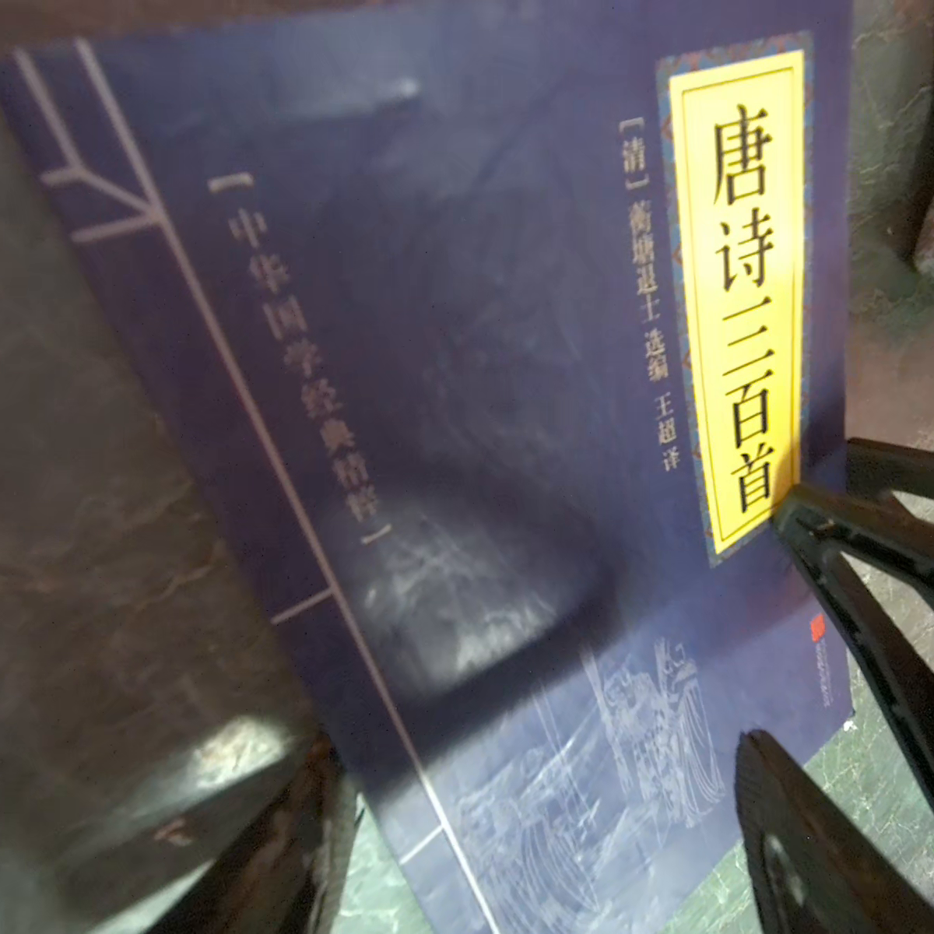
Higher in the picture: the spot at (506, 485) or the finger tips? the spot at (506, 485)
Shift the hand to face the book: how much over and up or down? left 0.5 inches; up 3.1 inches
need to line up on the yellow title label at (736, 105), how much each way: right 1.3 inches; up 3.9 inches
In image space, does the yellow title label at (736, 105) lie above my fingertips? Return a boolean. true
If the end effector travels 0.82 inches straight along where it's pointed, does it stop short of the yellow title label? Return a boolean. true
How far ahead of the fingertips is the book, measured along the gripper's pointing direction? 0.8 inches
